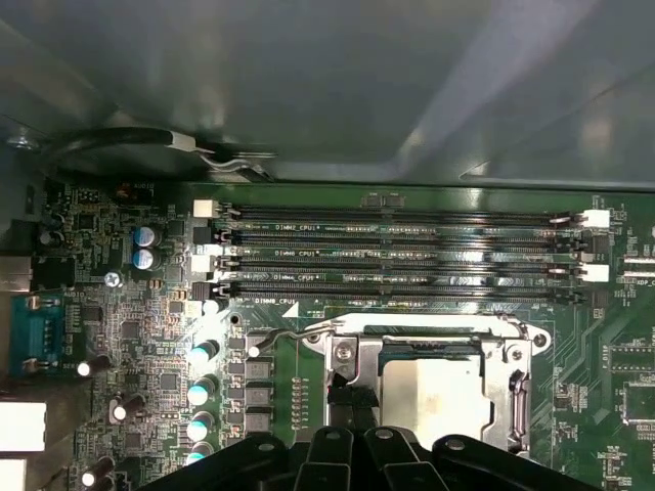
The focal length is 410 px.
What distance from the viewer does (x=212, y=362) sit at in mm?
167

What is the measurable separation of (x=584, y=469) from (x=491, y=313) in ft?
0.26

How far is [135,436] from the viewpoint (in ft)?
0.54

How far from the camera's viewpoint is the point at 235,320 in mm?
167

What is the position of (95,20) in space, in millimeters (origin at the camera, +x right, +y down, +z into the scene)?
(-38, -37, 65)

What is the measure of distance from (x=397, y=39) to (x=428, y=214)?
10.6 cm

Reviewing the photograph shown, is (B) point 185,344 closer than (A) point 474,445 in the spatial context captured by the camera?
No

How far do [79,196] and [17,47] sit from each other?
0.348 feet

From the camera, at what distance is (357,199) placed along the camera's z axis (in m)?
0.17

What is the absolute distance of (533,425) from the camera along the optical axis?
0.555 feet

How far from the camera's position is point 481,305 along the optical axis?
0.17 m

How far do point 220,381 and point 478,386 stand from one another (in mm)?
105

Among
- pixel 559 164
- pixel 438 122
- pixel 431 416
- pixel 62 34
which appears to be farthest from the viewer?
pixel 431 416

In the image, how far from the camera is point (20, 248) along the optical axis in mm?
148

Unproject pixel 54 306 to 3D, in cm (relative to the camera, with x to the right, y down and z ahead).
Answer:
(-11.2, 2.3, 16.4)

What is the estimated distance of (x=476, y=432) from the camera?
161mm

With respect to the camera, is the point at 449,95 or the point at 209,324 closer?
the point at 449,95

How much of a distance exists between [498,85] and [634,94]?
1.06 inches

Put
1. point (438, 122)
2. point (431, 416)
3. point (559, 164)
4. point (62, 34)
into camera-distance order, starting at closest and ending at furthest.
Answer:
point (62, 34)
point (438, 122)
point (559, 164)
point (431, 416)

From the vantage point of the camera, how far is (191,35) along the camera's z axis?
0.07m

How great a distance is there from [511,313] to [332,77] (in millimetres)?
131

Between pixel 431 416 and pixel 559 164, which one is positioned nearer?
pixel 559 164

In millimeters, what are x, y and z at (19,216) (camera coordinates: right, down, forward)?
(-94, -10, 122)
